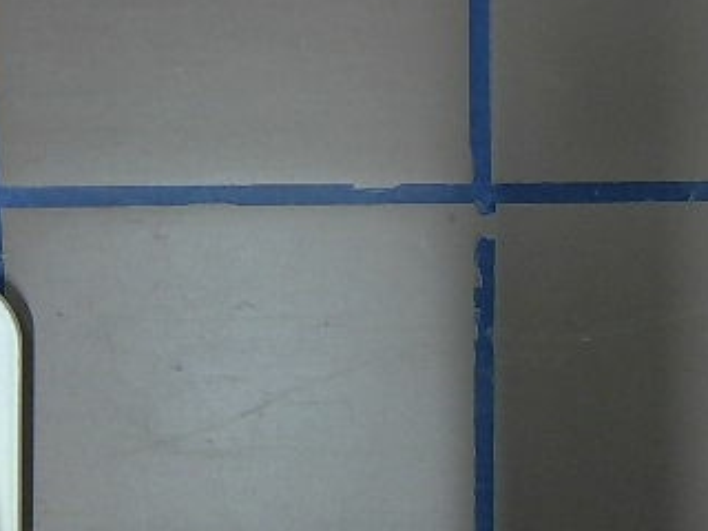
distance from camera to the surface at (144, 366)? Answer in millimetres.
528 mm.

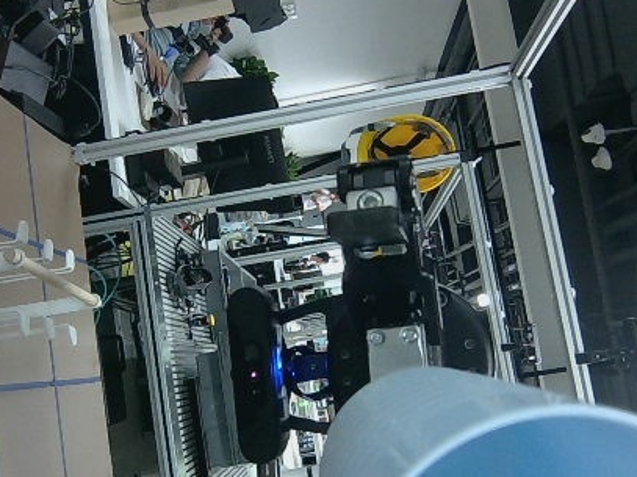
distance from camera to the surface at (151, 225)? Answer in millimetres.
2086 mm.

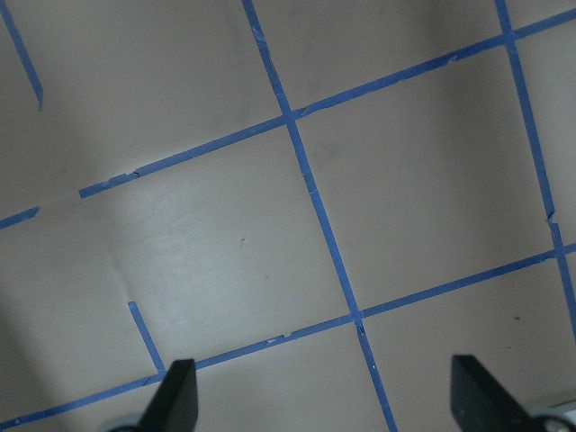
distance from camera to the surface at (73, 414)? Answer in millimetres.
533 mm.

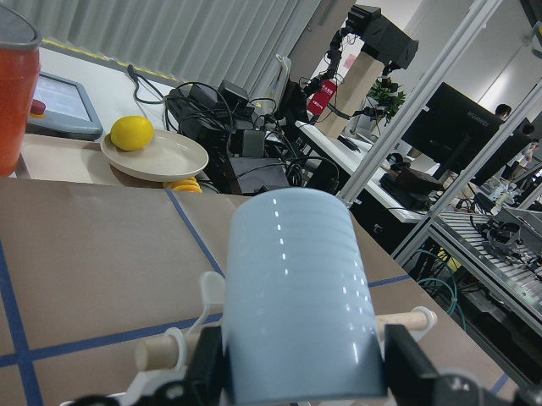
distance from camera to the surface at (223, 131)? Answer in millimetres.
843 mm.

